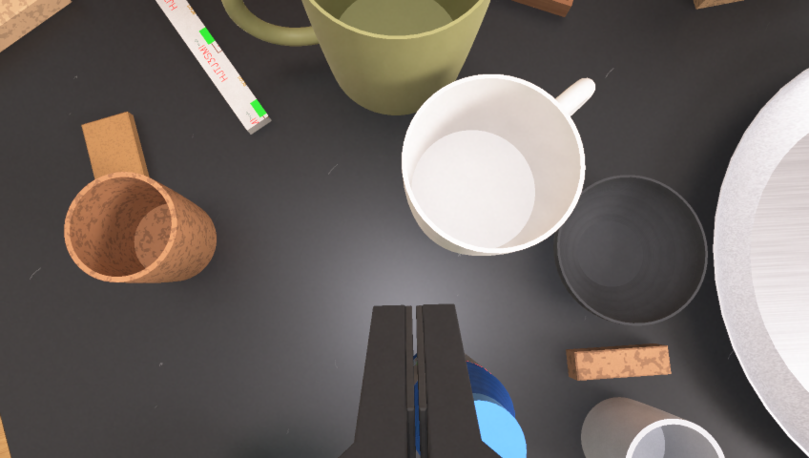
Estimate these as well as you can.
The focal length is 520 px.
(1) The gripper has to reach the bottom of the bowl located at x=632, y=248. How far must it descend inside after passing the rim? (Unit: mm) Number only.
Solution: 29
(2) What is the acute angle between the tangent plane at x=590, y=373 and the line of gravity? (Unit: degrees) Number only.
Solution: 88
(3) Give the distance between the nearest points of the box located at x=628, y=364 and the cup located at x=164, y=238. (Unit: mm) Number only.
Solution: 210
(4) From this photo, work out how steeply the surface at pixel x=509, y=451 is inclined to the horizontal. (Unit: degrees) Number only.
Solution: 0
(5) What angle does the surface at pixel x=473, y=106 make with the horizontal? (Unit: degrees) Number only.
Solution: 86
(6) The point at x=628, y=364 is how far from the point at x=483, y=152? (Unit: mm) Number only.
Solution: 143
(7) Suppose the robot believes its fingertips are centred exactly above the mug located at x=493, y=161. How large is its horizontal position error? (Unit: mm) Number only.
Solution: 84
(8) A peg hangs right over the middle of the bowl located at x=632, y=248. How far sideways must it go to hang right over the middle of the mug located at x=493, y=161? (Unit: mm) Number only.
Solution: 89
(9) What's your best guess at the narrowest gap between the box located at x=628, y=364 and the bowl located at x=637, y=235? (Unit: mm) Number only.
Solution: 15
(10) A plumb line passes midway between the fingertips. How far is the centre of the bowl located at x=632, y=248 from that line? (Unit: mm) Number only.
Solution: 126
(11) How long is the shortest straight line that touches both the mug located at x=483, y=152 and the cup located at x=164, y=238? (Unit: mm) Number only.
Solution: 108
